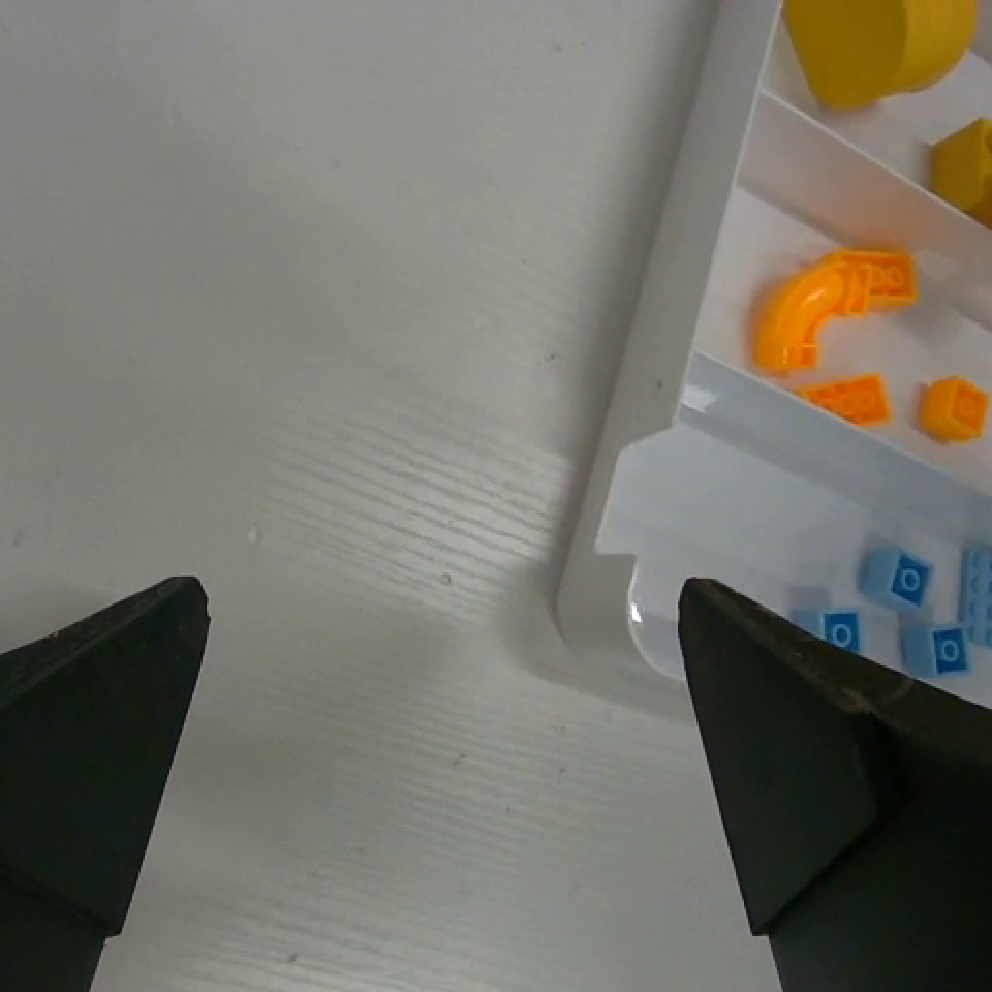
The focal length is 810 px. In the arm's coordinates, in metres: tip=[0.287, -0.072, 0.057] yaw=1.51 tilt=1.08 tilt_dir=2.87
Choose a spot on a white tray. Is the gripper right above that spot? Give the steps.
White tray: pixel (724, 480)
Spot straight below the gripper: (382, 604)
Error right in the picture ≈ 0.101 m
Error up in the picture ≈ 0.036 m
Picture right, in the arm's axes = (cos(yaw), sin(yaw)) = (cos(1.51), sin(1.51)) = (0.061, 0.998)
Picture up, in the arm's axes = (-sin(yaw), cos(yaw)) = (-0.998, 0.061)
Move = error right × picture right + error up × picture up = 0.101 × (0.061, 0.998) + 0.036 × (-0.998, 0.061) = (-0.030, 0.103) m
Target = tip + move = (0.287, -0.072) + (-0.030, 0.103) = (0.257, 0.031) m
Distance to move = √((-0.030)² + 0.103²) = 0.107 m
Lined up (within 0.02 m)? 0.107 ≥ 0.02, so no
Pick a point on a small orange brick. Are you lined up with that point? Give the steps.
Small orange brick: pixel (955, 408)
Spot straight below the gripper: (382, 604)
Error right in the picture ≈ 0.187 m
Error up in the picture ≈ 0.062 m
Picture right, in the arm's axes = (cos(yaw), sin(yaw)) = (cos(1.51), sin(1.51)) = (0.061, 0.998)
Picture up, in the arm's axes = (-sin(yaw), cos(yaw)) = (-0.998, 0.061)
Move = error right × picture right + error up × picture up = 0.187 × (0.061, 0.998) + 0.062 × (-0.998, 0.061) = (-0.050, 0.190) m
Target = tip + move = (0.287, -0.072) + (-0.050, 0.190) = (0.237, 0.118) m
Distance to move = √((-0.050)² + 0.190²) = 0.196 m
Lined up (within 0.02 m)? 0.196 ≥ 0.02, so no
